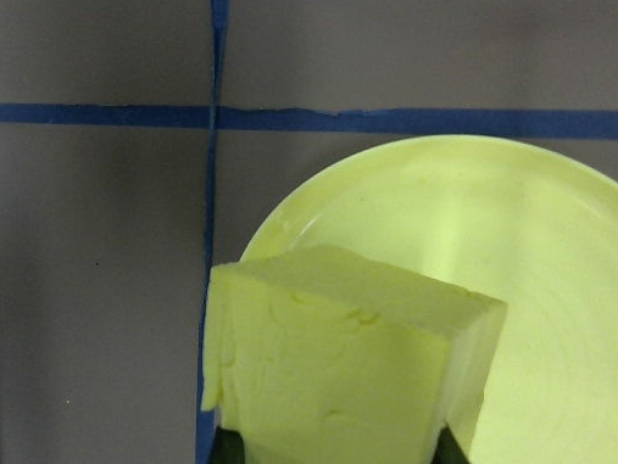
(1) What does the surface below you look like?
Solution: Grey-brown, with crossing blue tape lines
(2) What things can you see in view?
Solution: Yellow block, yellow plate, blue tape, gripper tips
(3) Work out how far the pale yellow foam block seen at (349, 384) is from the camera's viewpoint.
Solution: approx. 5.0 in
(4) Report the depth value at the spot seen at (42, 298).
Solution: approx. 12.1 in
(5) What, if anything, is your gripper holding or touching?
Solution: My gripper appears to be holding a pale yellow block.
(6) how far is it the point at (612, 263) to the spot seen at (42, 298)
Solution: approx. 10.9 in
